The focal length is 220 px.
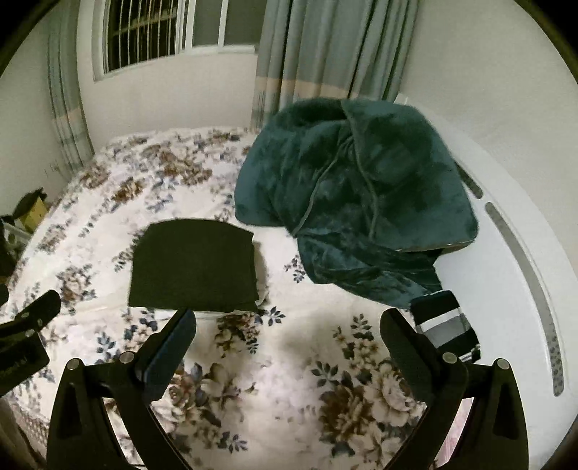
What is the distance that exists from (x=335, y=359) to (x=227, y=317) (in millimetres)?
341

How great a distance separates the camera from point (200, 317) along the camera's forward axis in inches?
23.40

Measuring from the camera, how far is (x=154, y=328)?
20.88 inches

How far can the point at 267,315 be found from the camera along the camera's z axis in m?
0.64

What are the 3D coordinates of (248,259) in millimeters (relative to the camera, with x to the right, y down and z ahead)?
(-113, 34, 684)

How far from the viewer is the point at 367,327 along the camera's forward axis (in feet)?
2.15

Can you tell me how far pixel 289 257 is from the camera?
778 mm

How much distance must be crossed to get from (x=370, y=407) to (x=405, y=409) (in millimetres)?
142

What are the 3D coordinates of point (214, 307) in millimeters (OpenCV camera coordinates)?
(-185, 155, 546)

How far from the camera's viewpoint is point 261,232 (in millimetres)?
830

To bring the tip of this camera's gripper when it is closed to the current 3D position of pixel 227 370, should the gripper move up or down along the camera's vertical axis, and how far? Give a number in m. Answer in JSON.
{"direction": "down", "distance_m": 0.290}

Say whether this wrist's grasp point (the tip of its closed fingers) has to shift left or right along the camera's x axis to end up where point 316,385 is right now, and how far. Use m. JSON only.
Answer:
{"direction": "right", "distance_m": 0.088}

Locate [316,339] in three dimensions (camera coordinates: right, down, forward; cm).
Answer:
(9.5, 26.8, 61.2)

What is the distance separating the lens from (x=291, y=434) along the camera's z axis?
0.42m

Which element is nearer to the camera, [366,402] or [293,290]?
[366,402]

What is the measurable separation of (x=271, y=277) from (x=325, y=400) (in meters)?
0.42

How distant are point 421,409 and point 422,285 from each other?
0.46 metres

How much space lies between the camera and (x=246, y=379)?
511 mm

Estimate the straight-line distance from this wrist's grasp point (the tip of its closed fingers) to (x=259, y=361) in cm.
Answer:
50.5

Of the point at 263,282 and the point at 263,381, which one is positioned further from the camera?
the point at 263,282

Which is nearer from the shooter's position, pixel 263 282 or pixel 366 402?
pixel 366 402

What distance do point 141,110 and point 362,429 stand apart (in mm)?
1985

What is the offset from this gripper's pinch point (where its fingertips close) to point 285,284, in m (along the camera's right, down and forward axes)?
(0.003, 0.080, 0.582)

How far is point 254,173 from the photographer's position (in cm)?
79.9

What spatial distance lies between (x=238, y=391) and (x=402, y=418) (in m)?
0.52
